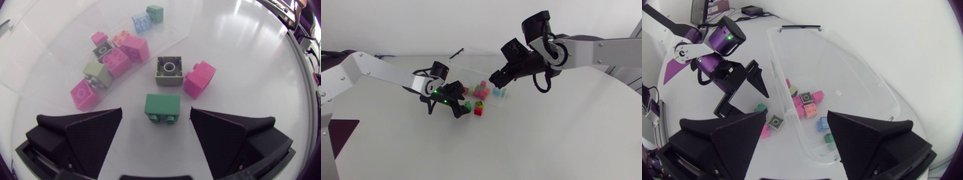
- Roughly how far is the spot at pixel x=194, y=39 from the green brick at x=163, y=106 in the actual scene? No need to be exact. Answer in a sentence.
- The spot at pixel x=194, y=39 and the green brick at x=163, y=106 are 14 centimeters apart.
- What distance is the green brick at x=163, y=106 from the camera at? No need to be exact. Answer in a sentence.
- The camera sees the green brick at x=163, y=106 at a depth of 10 centimeters.
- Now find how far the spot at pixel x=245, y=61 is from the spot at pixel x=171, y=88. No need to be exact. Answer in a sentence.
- In the real scene, the spot at pixel x=171, y=88 and the spot at pixel x=245, y=61 are separated by 14 centimeters, point to point.
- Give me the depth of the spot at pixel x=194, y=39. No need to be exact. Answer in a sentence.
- Along the camera's viewing axis, the spot at pixel x=194, y=39 is 18 centimeters out.
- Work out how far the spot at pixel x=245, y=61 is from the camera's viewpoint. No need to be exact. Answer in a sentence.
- From the viewpoint of this photo, the spot at pixel x=245, y=61 is 15 centimeters away.
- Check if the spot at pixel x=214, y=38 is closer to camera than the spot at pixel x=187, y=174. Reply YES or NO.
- NO
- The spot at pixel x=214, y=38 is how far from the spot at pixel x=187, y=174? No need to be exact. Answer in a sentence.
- The distance separating the spot at pixel x=187, y=174 and the spot at pixel x=214, y=38 is roughly 21 centimeters.
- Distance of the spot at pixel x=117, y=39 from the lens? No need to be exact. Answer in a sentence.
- The distance from the camera to the spot at pixel x=117, y=39 comes out to 17 centimeters.
